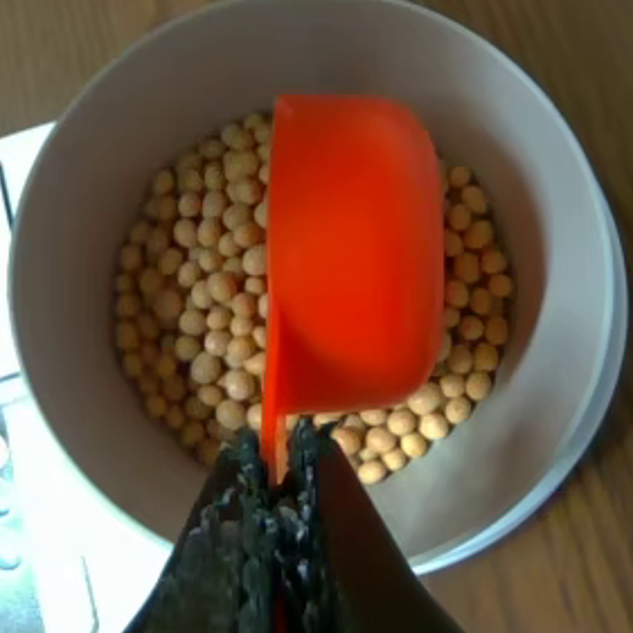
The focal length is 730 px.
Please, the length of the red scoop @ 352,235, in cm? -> close to 5.8 centimeters
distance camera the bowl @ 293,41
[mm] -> It's roughly 169 millimeters from the lens.
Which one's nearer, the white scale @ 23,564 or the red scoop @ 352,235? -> I'd say the red scoop.
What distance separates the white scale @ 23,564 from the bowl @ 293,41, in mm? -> approx 156 millimeters
